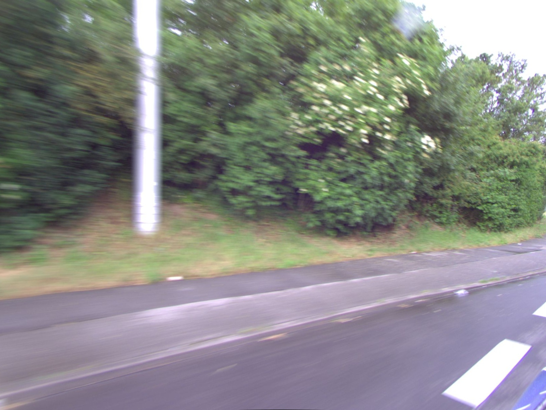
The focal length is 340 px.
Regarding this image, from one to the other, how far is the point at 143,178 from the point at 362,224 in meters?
5.81

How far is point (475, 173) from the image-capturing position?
13.2 metres

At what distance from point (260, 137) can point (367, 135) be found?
2748mm

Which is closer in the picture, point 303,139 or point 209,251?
point 209,251

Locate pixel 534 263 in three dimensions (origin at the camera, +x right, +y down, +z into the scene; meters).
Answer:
(6.23, 1.33, 7.91)

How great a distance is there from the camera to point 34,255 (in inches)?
224

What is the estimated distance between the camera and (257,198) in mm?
7938

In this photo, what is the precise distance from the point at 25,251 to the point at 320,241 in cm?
609

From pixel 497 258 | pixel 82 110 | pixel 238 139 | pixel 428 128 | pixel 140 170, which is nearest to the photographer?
pixel 82 110

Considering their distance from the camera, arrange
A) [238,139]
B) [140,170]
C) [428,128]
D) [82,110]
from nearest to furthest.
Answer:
1. [82,110]
2. [140,170]
3. [238,139]
4. [428,128]

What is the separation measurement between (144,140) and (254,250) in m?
3.17

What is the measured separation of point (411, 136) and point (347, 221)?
8.87ft

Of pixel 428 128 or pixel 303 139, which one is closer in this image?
pixel 303 139

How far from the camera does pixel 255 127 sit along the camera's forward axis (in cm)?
735

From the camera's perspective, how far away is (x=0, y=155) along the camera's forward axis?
5.08 m

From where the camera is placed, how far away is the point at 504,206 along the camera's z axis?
519 inches

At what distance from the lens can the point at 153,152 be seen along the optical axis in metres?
7.14

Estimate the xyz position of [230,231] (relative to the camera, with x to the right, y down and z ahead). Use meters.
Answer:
(-1.01, 0.59, 8.05)

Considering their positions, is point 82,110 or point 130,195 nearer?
point 82,110

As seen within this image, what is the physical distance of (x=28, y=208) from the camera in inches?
231

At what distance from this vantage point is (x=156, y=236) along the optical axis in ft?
23.0

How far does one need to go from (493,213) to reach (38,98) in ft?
46.2

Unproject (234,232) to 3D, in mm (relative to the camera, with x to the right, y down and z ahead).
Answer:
(-892, 623, 7953)
